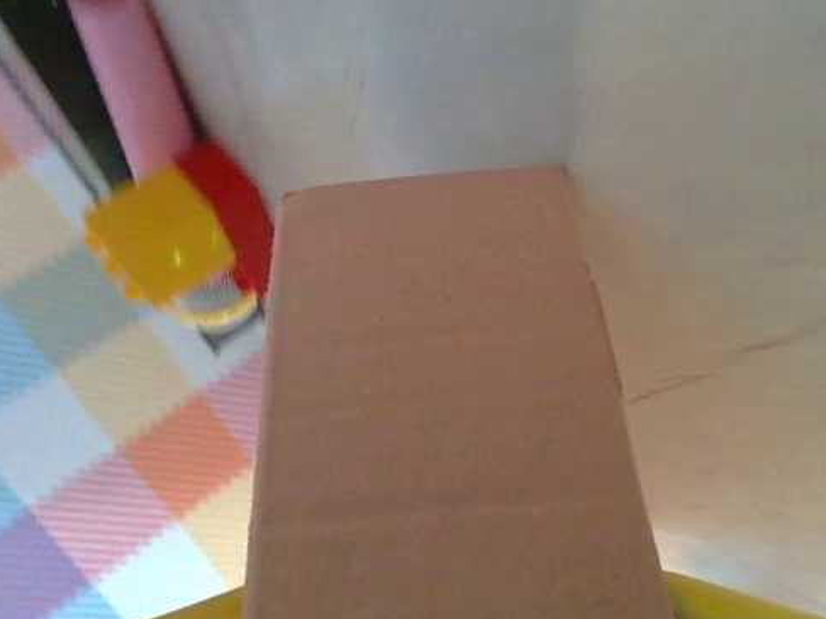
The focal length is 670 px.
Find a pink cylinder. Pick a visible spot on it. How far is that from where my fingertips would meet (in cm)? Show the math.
Where the fingertips would meet: at (481, 606), depth ≈ 9.3 cm
Pink cylinder: at (107, 0), depth ≈ 20.5 cm
Forward = object depth - fingertip depth = 20.5 - 9.3 = 11.2 cm
Right of the fingertips ≈ -11.4 cm
Down from the fingertips ≈ -14.5 cm
Total distance = sqrt(forward^2 + right^2 + down^2) = sqrt(11.2^2 + (-11.4)^2 + (-14.5)^2) = 21.6 cm
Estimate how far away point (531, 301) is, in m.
0.083
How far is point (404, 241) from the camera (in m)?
0.089
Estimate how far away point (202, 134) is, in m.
0.271
